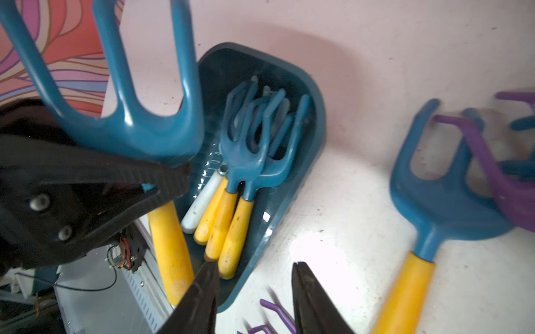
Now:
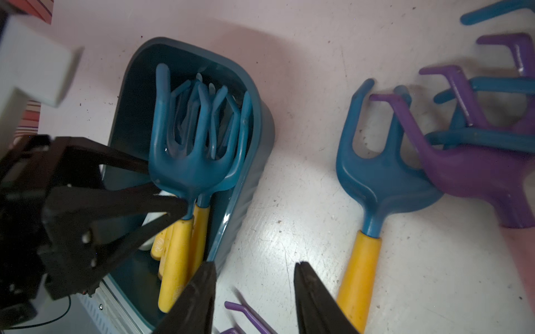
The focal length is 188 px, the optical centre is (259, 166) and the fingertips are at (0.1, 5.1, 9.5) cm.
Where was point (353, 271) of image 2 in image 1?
[400, 292]
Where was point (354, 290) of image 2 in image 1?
[399, 311]
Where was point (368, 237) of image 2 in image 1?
[420, 259]
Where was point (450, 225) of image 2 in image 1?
[521, 261]
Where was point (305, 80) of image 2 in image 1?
[362, 94]
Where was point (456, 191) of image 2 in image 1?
[532, 226]
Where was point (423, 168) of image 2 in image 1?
[493, 197]
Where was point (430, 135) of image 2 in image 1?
[504, 163]
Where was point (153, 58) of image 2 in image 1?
[219, 59]
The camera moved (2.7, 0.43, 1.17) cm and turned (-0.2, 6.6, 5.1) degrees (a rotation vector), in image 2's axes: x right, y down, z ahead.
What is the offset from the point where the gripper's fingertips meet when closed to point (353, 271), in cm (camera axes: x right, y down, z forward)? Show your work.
In image 1: (400, 292)
Lens distortion: small
With the camera's turn undone = (400, 292) rotated by (0.2, -6.6, -5.1) degrees = (378, 270)
Parallax in x = 378 - 353 = 25 px
Pixels from centre = 378 - 259 = 119 px
Depth = (focal length * move right - pixels from centre * move ahead) / parallax = (188 * 2.7 - 119 * 1.17) / 25 = (507.6 - 139.23) / 25 = 368.37 / 25 = 14.7 cm
Right of the camera ~ 7.3 cm
Down from the camera ~ 7.7 cm
From the fingertips = (right, down, depth) - fingertips = (7.3, 7.7, 14.7) - (0.1, 5.1, 9.5) = (7.2, 2.6, 5.2) cm
Would closing now pinch that exact spot? no
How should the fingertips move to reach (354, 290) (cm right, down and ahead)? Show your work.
In image 1: (399, 311)
Lens distortion: small
With the camera's turn undone = (399, 311) rotated by (0.2, -6.6, -5.1) degrees = (379, 288)
Parallax in x = 379 - 354 = 25 px
Pixels from centre = 379 - 259 = 120 px
Depth = (focal length * move right - pixels from centre * move ahead) / parallax = (188 * 2.7 - 120 * 1.17) / 25 = (507.6 - 140.4) / 25 = 367.2 / 25 = 14.7 cm
Right of the camera ~ 7.4 cm
Down from the camera ~ 9.1 cm
From the fingertips = (right, down, depth) - fingertips = (7.4, 9.1, 14.7) - (0.1, 5.1, 9.5) = (7.3, 4.0, 5.2) cm
Would closing now pinch that exact spot? no
